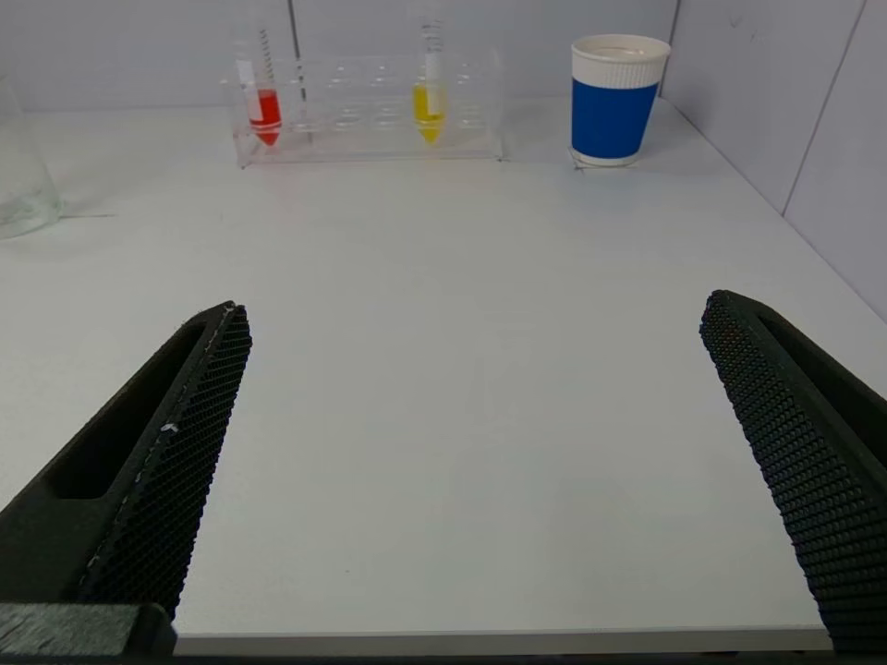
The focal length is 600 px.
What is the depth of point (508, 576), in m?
0.224
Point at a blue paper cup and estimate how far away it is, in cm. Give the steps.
Location: (620, 61)
Edge pixels: (572, 100), (653, 100)
Apparent span = 653 − 572 = 81 px
Actual span ≈ 6.4 cm
Distance = focal length × actual span / apparent span = 600 × 6.4 / 81 = 47.4 cm
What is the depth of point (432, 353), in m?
0.329
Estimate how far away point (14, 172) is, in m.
0.430
